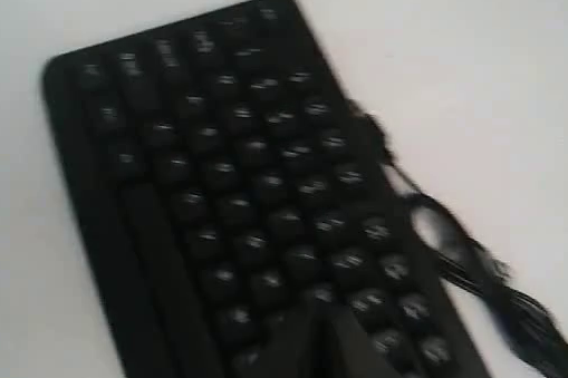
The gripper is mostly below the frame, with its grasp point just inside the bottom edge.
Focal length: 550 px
Fingertips to the keyboard seen at (236, 201): how far (inches)? Tell me briefly.
Answer: 5.6 in.
